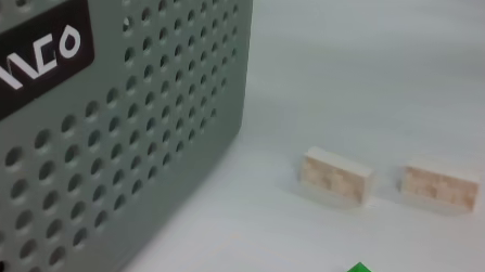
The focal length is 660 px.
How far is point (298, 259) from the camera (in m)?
0.260
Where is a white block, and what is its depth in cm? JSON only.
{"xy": [329, 171], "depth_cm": 29.7}
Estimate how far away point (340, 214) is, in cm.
28.7
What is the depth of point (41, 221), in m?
0.188
